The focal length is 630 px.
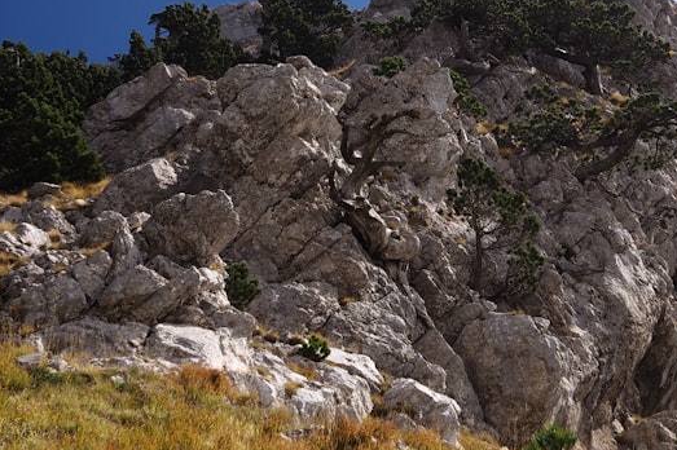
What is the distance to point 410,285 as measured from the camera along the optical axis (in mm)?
29644

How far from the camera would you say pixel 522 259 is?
3034 centimetres

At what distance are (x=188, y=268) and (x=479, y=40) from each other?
4207 cm

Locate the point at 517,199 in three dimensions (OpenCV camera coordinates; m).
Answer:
(9.30, -1.31, 31.67)

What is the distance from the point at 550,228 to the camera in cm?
3575

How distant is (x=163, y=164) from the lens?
28618 millimetres

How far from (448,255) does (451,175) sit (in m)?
6.11

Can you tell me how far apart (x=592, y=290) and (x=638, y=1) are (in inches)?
1925

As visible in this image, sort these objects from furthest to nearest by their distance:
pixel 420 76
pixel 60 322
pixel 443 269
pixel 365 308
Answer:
pixel 420 76 → pixel 443 269 → pixel 365 308 → pixel 60 322

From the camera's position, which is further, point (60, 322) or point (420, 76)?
point (420, 76)

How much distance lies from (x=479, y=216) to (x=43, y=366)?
2256 cm

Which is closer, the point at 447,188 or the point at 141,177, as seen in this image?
the point at 141,177

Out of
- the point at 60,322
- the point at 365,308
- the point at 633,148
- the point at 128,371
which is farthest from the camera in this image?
the point at 633,148

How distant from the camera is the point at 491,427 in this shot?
979 inches

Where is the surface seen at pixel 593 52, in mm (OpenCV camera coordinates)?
(22016, -14871, 52578)

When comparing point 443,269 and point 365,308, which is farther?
point 443,269

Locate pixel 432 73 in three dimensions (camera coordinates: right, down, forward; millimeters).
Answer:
(5526, -8694, 36024)

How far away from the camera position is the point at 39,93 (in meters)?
33.6

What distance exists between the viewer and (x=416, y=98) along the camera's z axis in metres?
34.9

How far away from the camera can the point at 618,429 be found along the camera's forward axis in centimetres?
3122

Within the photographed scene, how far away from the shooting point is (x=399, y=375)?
23.1 m

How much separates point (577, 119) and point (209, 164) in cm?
2437

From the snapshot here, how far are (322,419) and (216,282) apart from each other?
731cm
